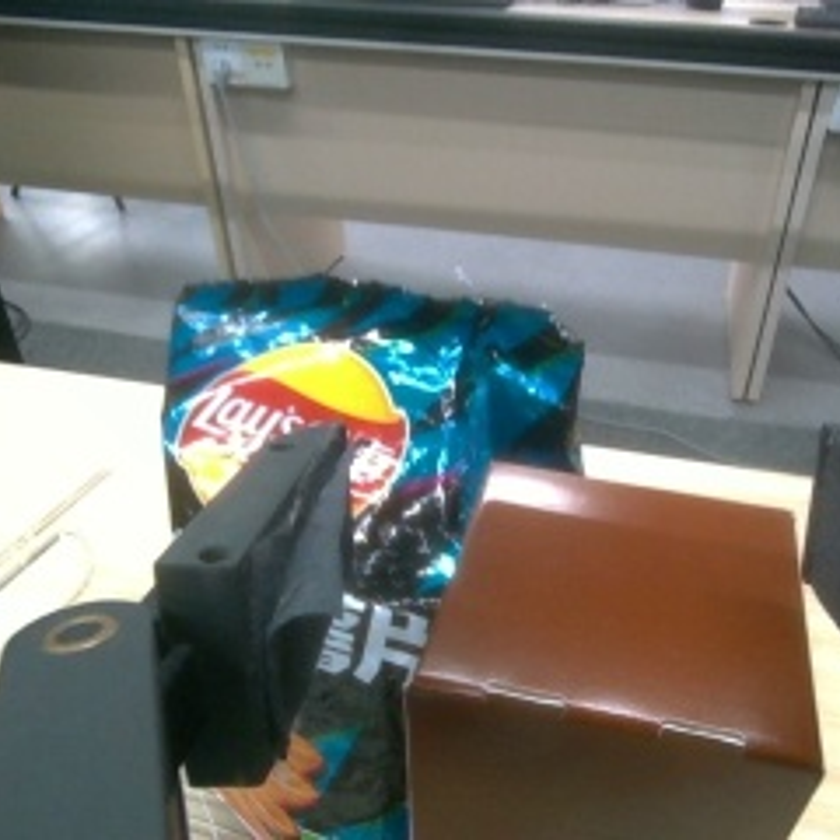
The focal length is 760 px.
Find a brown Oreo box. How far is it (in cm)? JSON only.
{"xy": [610, 691], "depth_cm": 9.6}
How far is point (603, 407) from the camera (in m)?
1.665
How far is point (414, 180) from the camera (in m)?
1.529
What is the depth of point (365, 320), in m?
0.218
